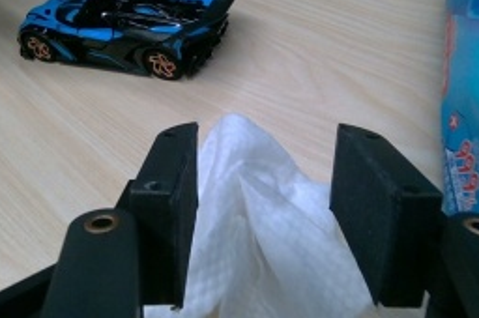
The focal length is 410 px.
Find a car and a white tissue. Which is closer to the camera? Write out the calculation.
Car: at (131, 27), depth ≈ 22.7 cm
White tissue: at (249, 287), depth ≈ 13.3 cm
Comparison: 13.3 < 22.7
Closer: white tissue
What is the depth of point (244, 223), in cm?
13.0
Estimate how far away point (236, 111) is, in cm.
21.1
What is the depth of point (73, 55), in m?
0.249
